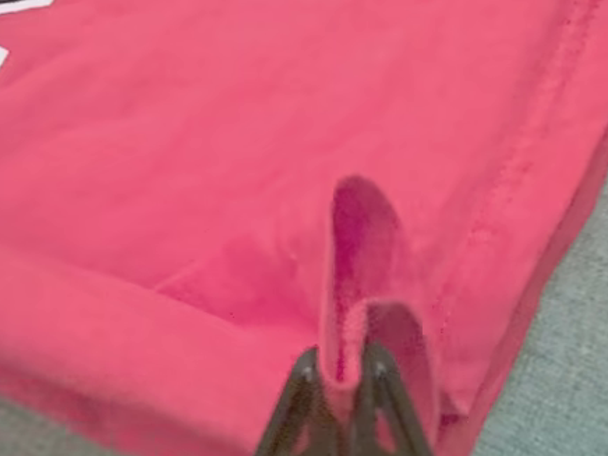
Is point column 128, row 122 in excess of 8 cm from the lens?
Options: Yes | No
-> Yes
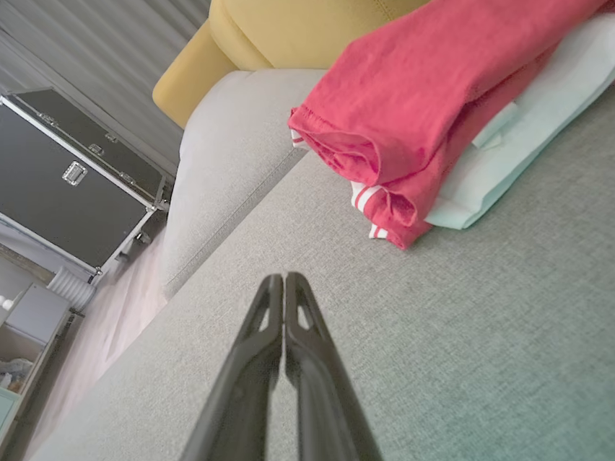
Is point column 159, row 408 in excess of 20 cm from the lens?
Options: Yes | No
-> Yes
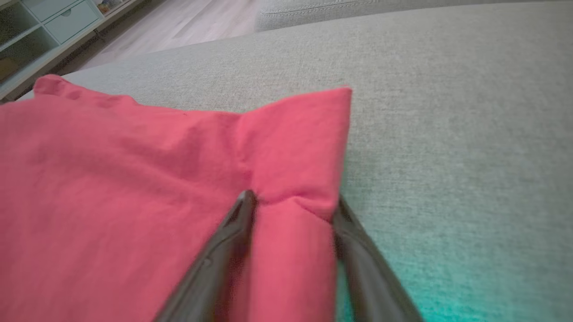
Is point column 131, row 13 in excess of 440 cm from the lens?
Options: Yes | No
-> No
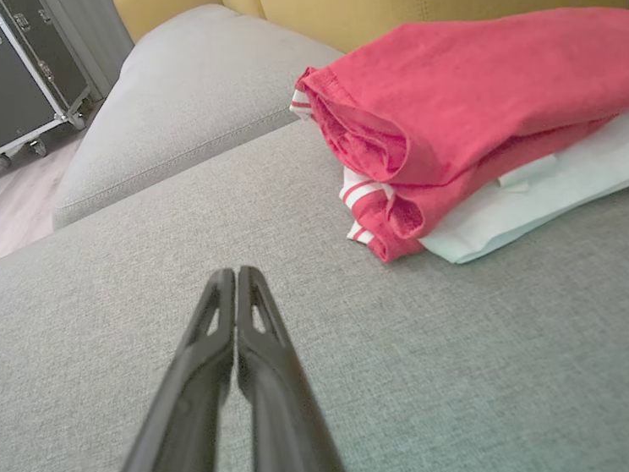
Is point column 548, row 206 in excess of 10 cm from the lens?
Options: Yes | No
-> Yes
